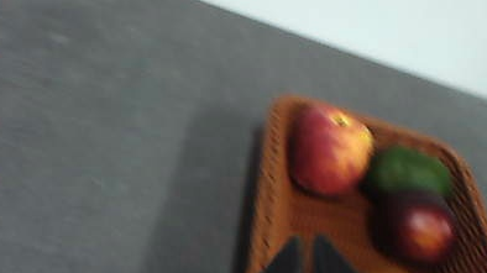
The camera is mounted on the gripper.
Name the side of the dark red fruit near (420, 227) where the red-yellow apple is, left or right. left
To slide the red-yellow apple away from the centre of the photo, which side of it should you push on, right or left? left
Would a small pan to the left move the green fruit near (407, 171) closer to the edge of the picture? yes
